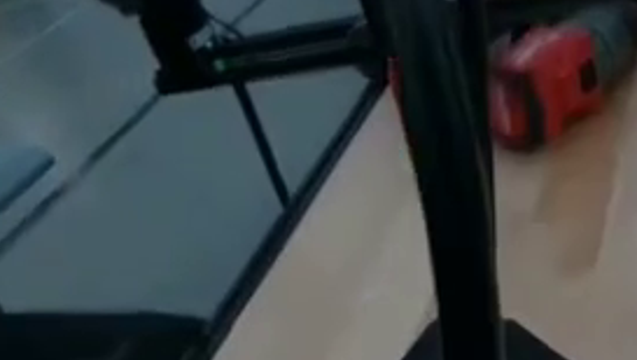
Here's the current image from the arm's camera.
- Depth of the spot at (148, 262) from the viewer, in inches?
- 79.2 in
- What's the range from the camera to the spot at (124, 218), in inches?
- 88.9 in
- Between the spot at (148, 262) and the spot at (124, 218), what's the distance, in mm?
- 292 mm
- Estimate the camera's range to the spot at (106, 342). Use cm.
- 69.8 cm
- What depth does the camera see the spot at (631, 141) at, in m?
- 0.444 m
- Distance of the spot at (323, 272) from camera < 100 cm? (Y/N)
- Y
